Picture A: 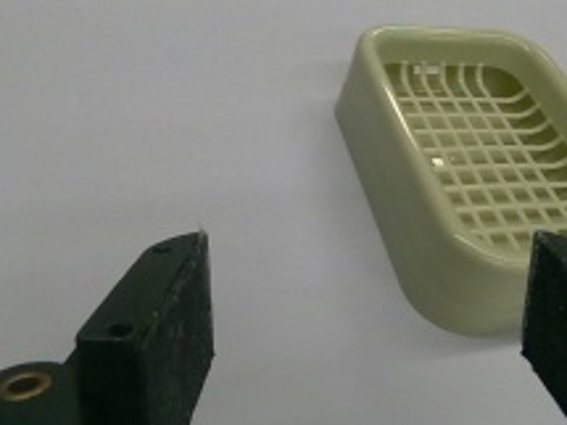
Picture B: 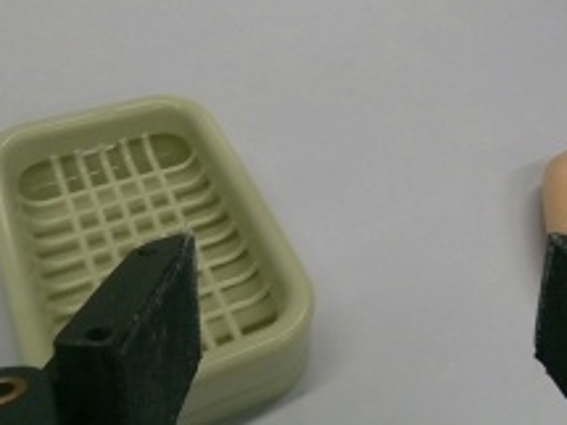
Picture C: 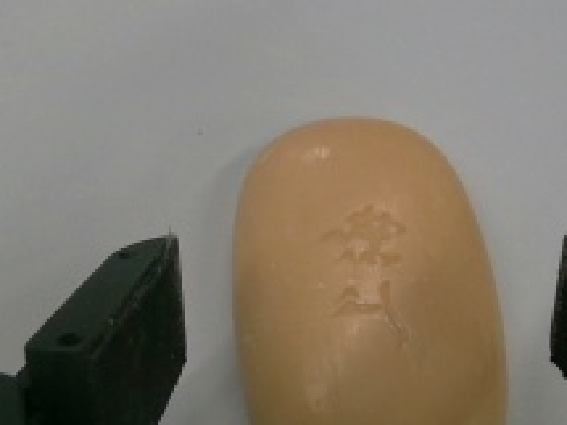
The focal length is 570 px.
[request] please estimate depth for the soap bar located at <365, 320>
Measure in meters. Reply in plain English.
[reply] The soap bar located at <365, 320> has a depth from the camera of 0.116 m.
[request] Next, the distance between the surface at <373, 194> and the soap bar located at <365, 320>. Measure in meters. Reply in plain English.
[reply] The distance from the surface at <373, 194> to the soap bar located at <365, 320> is 0.030 m.
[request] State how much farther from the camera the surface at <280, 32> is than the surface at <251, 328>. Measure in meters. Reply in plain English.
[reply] Seen from the camera, the surface at <280, 32> lies further off than the surface at <251, 328> by about 0.058 m.
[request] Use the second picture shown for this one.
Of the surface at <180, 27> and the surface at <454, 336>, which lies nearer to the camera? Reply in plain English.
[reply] Of the surface at <180, 27> and the surface at <454, 336>, the shallower in depth is the surface at <454, 336>.
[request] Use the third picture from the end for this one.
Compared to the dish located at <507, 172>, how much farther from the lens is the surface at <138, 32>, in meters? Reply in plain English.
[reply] Along the depth axis, the surface at <138, 32> lies beyond the dish located at <507, 172> by 0.044 m.
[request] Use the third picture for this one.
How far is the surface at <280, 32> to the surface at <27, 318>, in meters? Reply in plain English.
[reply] The surface at <27, 318> lies at a distance from the surface at <280, 32> of about 0.110 m.
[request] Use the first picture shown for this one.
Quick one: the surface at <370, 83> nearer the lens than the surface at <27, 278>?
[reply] no
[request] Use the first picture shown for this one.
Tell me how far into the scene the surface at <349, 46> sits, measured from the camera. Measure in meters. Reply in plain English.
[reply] The distance from the camera to the surface at <349, 46> is 0.276 m.
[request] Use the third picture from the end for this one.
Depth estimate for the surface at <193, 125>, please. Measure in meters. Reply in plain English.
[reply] The distance between the lens and the surface at <193, 125> is 0.223 m.
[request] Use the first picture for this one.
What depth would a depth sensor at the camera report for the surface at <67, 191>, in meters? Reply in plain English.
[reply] The estimated depth of the surface at <67, 191> from the camera is 0.192 m.
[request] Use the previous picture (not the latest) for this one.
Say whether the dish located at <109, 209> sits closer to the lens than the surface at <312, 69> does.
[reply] yes
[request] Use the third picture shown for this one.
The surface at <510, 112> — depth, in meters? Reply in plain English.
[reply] The depth of the surface at <510, 112> is 0.167 m.
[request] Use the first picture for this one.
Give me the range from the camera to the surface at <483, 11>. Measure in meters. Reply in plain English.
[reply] The distance between the lens and the surface at <483, 11> is 0.319 m.
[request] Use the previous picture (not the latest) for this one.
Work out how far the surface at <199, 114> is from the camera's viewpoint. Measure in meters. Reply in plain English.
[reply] The surface at <199, 114> lies at roughly 0.230 m from the camera.
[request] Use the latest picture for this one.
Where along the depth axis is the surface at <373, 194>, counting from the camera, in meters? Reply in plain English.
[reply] The depth of the surface at <373, 194> is 0.130 m.
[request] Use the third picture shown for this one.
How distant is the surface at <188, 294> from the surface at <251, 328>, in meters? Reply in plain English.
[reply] Straight-line distance, the surface at <251, 328> to the surface at <188, 294>: 0.028 m.
